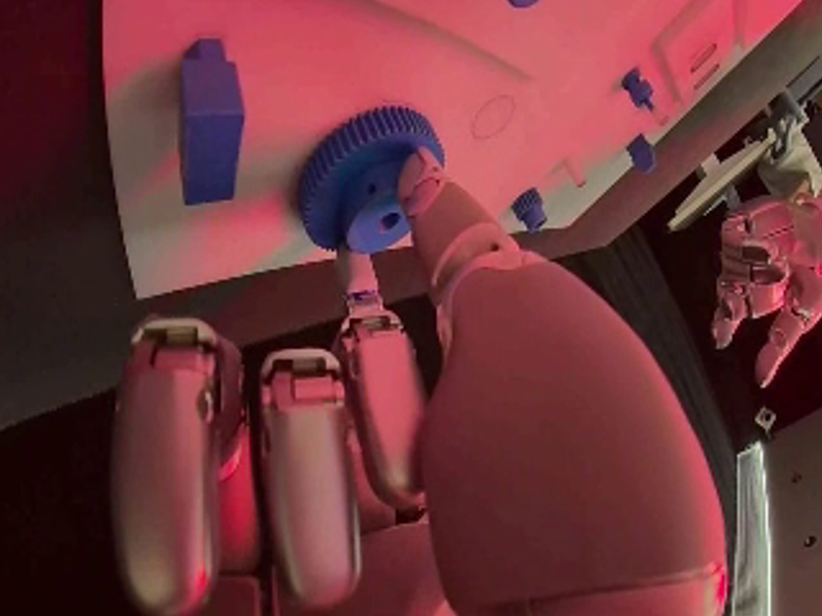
Query: Camera's view: is leftward or rightward the way to push the gear located at (368, 175) so it ends up touching the blue block located at (211, 121)?
Result: Leftward.
Query: Consider two claims. First: the gear located at (368, 175) is farther from the lens than the blue block located at (211, 121). Second: the blue block located at (211, 121) is farther from the lens than the gear located at (368, 175). Which one is wrong, the second claim or the first claim?
Result: The second claim.
Query: Sweeping your eyes across the image from right to left, which do you reach first, the gear located at (368, 175) or the blue block located at (211, 121)?
Result: The gear.
Query: Would the blue block located at (211, 121) need a longer hook than the gear located at (368, 175) to pull it in to the camera?
Result: No.
